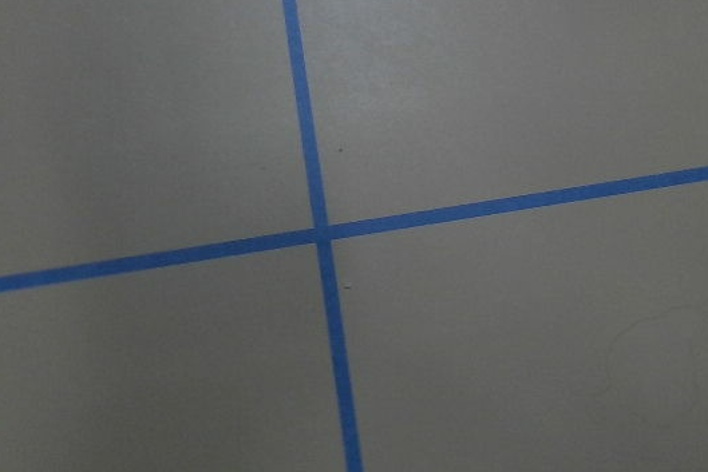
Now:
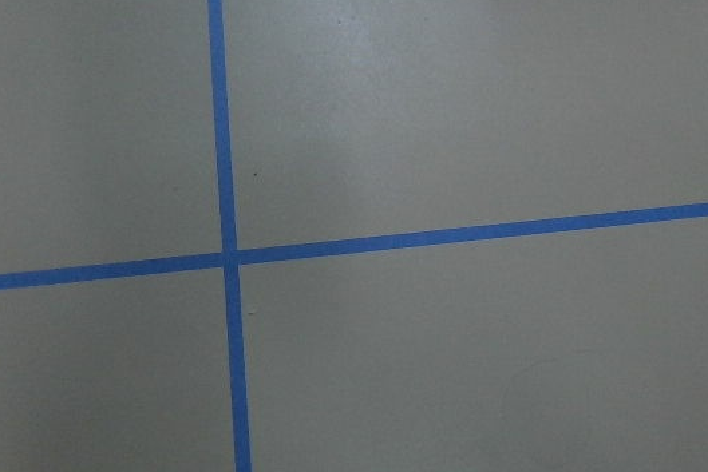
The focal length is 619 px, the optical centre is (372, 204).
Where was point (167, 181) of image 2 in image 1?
[254, 161]
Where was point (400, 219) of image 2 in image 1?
[488, 187]
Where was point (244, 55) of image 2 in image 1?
[319, 35]
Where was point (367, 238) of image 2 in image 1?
[456, 207]
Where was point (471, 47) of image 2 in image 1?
[542, 15]
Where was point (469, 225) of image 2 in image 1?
[556, 188]
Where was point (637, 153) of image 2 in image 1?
out of view
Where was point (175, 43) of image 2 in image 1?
[252, 27]
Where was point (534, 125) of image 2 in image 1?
[611, 87]
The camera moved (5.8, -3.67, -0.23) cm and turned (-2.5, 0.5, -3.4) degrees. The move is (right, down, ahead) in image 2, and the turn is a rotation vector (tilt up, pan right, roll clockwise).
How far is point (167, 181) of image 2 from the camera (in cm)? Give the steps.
In image 1: (254, 161)
Lens distortion: small
Without the rotation = (254, 161) rotated by (2.5, -0.5, 3.4) degrees = (251, 127)
Disparity in x = 251 - 167 = 84 px
Pixels from centre = 251 - 372 = -121 px
Depth = (focal length * move right - pixels from centre * move ahead) / disparity = (619 * 5.8 - (-121) * (-0.23)) / 84 = (3590.2 - 27.83) / 84 = 3562.37 / 84 = 42.4 cm
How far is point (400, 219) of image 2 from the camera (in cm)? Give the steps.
In image 1: (488, 187)
Lens distortion: small
Without the rotation = (488, 187) rotated by (2.5, -0.5, 3.4) degrees = (484, 167)
Disparity in x = 484 - 400 = 84 px
Pixels from centre = 484 - 372 = 112 px
Depth = (focal length * move right - pixels from centre * move ahead) / disparity = (619 * 5.8 - 112 * (-0.23)) / 84 = (3590.2 - (-25.76)) / 84 = 3615.96 / 84 = 43.0 cm
